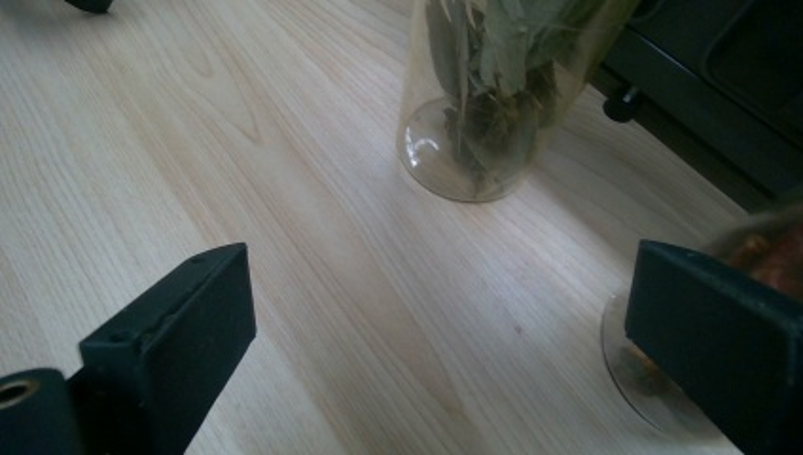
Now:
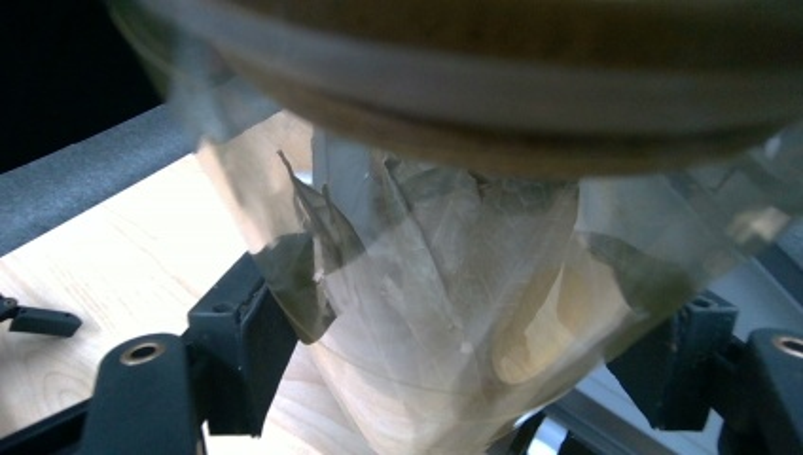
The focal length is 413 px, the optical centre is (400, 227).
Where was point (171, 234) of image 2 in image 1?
out of view
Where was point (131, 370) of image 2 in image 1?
on the gripper
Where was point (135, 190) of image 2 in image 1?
out of view
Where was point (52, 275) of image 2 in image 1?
out of view
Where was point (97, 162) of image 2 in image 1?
out of view
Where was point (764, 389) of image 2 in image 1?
on the gripper
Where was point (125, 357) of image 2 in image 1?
on the gripper
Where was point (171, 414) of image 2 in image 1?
on the gripper
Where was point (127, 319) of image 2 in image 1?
out of view
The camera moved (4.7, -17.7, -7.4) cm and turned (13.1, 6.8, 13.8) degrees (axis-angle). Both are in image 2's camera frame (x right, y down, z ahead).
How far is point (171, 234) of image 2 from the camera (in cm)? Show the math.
Same point in image 1: out of view, so can't triangulate
Estimated depth ≈ 41.1 cm
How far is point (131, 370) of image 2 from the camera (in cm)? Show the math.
Same point in image 1: it moves with the camera, so can't triangulate
Estimated depth ≈ 6.1 cm
